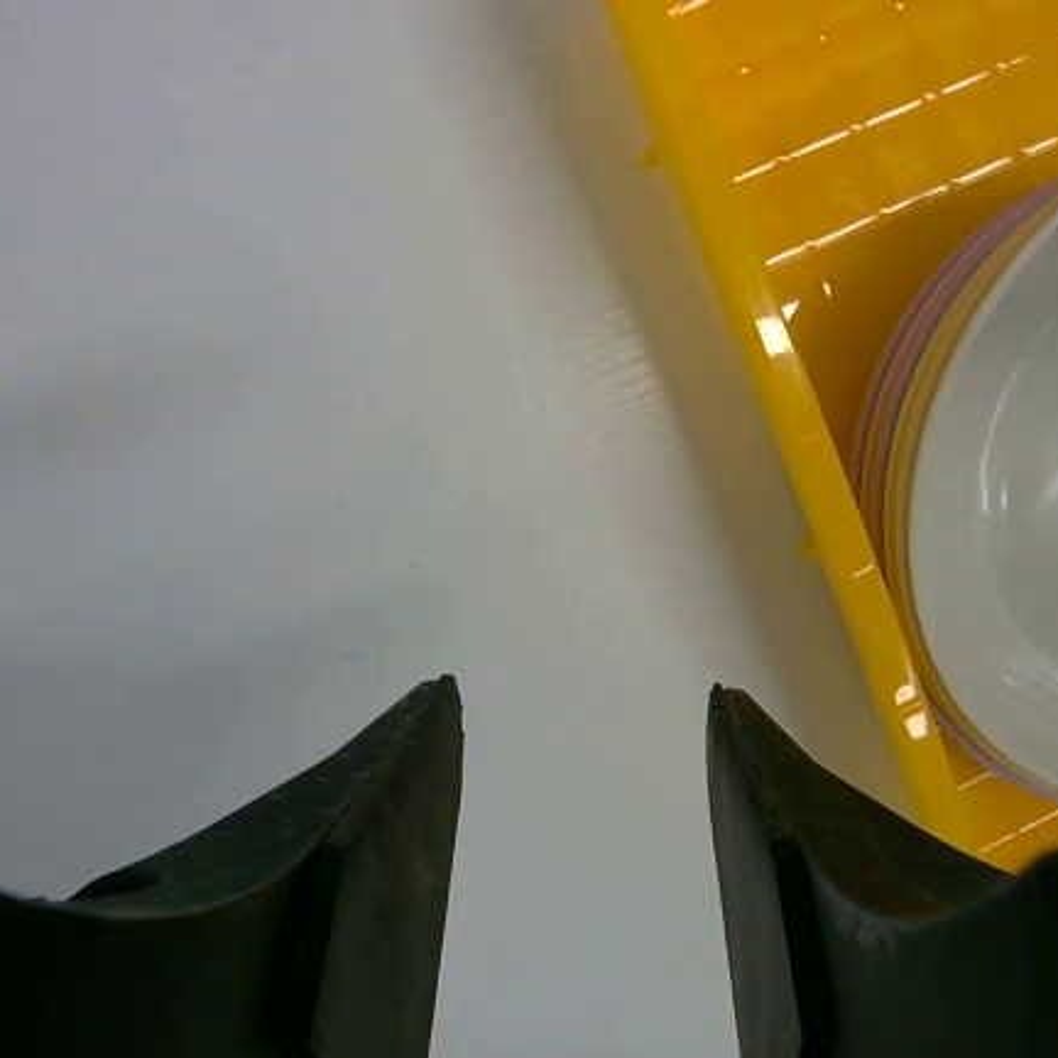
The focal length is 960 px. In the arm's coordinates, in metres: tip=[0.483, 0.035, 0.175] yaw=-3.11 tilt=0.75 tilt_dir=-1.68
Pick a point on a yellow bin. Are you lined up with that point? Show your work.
Yellow bin: pixel (838, 135)
Spot straight below the gripper: (546, 583)
Gap right in the picture ≈ 0.091 m
Gap up in the picture ≈ 0.136 m
Picture right, in the arm's axes = (cos(yaw), sin(yaw)) = (cos(-3.11), sin(-3.11)) = (-1.000, -0.032)
Picture up, in the arm's axes = (-sin(yaw), cos(yaw)) = (0.032, -1.000)
Move = gap right × picture right + gap up × picture up = 0.091 × (-1.000, -0.032) + 0.136 × (0.032, -1.000) = (-0.087, -0.139) m
Target = tip + move = (0.483, 0.035) + (-0.087, -0.139) = (0.396, -0.104) m
Distance to move = √((-0.087)² + (-0.139)²) = 0.164 m
Lined up (within 0.02 m)? 0.164 ≥ 0.02, so no
